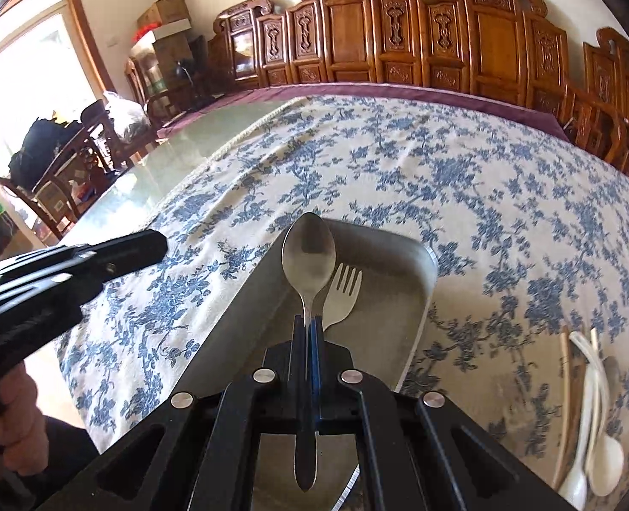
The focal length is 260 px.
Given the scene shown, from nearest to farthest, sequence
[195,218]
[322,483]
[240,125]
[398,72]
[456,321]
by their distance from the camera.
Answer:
[322,483] → [456,321] → [195,218] → [240,125] → [398,72]

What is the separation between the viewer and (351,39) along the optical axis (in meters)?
0.937

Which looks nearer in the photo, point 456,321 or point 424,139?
point 456,321

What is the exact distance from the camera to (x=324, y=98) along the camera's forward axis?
0.583 metres

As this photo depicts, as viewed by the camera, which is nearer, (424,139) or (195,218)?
(195,218)

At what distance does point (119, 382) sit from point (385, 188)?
1.234 ft

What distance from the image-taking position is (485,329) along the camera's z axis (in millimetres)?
174

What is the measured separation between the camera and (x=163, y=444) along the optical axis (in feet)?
0.147

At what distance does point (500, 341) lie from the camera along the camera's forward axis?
0.537 ft

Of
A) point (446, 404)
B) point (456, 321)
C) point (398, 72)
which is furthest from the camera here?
point (398, 72)

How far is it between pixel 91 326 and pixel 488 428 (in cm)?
44.7

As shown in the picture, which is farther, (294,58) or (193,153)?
(294,58)

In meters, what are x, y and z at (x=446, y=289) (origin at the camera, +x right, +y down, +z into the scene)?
(0.115, 0.029, 0.206)

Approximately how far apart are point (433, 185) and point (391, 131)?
0.171 meters

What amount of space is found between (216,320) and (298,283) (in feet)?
0.426

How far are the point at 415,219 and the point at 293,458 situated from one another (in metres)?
0.248

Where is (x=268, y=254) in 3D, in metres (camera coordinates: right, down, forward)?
(-0.035, -0.001, 0.196)

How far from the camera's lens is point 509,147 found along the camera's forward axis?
13.04 inches

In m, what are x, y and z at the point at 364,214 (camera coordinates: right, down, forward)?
(0.055, -0.045, 0.283)

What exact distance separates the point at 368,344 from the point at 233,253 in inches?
6.86

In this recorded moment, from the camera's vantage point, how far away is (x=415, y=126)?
0.407 metres

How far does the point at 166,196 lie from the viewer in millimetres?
411

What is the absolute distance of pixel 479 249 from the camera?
0.732 feet
